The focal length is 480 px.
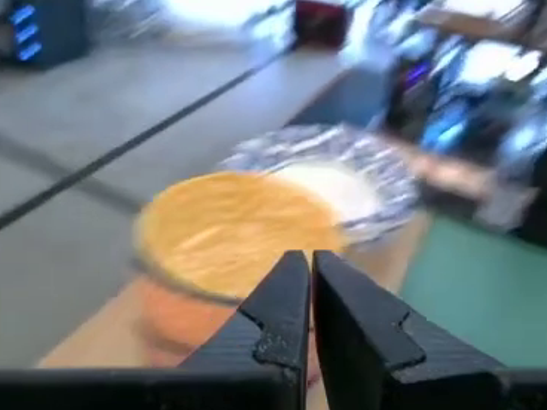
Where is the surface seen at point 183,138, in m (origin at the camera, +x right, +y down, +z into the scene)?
(-0.471, -0.346, 2.497)

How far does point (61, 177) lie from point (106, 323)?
1.946m

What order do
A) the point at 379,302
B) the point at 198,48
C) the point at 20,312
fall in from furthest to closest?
the point at 198,48, the point at 20,312, the point at 379,302

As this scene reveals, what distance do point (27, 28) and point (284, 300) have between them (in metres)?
3.456

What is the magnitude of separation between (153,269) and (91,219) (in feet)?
5.799

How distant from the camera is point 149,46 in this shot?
361.2 cm

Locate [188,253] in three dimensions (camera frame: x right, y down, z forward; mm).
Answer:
(-49, 27, 276)

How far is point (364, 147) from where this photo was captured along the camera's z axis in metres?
0.525

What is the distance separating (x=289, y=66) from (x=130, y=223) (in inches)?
81.44

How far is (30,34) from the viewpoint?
2.967 meters

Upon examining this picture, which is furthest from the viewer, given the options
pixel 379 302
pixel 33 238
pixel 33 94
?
pixel 33 94

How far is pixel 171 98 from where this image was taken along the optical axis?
288.1 centimetres

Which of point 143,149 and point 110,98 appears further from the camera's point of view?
point 110,98

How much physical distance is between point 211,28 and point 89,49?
1.054 metres

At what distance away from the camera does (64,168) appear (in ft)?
7.185

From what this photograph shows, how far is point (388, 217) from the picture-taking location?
0.441m

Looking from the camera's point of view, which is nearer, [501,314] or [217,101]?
[501,314]

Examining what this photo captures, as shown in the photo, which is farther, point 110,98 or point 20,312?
point 110,98

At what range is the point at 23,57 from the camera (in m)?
3.081

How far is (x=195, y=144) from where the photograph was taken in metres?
2.448

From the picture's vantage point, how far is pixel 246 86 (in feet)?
10.279

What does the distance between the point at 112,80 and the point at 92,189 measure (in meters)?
1.250

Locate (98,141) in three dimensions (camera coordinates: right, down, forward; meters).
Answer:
(-0.884, -0.320, 2.404)
